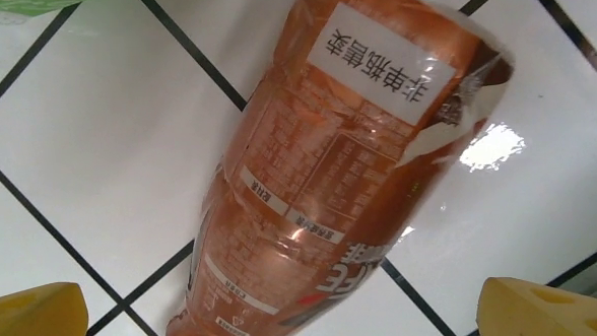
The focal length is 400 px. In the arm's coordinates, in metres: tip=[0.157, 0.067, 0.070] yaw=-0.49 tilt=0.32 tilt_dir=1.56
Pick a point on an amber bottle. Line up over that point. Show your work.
Amber bottle: at (353, 181)
Where the gripper would land: (285, 282)
Gap right in the picture ≈ 0.016 m
Gap up in the picture ≈ 0.029 m
Picture right, in the arm's axes = (cos(yaw), sin(yaw)) = (cos(-0.49), sin(-0.49)) = (0.882, -0.471)
Picture up, in the arm's axes = (-sin(yaw), cos(yaw)) = (0.471, 0.882)
Move = gap right · picture right + gap up · picture up = 0.016 · (0.882, -0.471) + 0.029 · (0.471, 0.882) = (0.028, 0.018) m
Target = tip + move = (0.157, 0.067) + (0.028, 0.018) = (0.185, 0.085) m
Length of the move = √(0.028² + 0.018²) = 0.033 m
Lined up already (within 0.02 m)? 0.033 ≥ 0.02, so no
